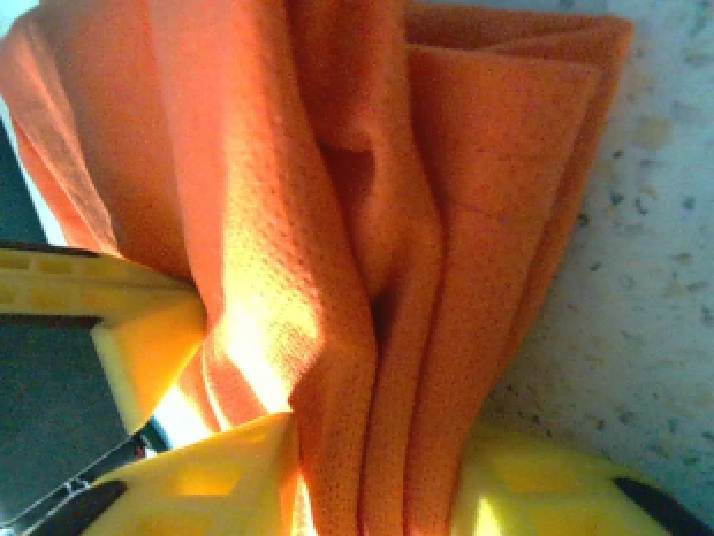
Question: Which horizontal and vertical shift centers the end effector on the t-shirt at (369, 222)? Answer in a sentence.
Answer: The offset is 0.0 centimetres to the right and 4.9 centimetres up.

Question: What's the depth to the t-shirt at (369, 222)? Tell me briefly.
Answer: Maybe 6.9 centimetres.

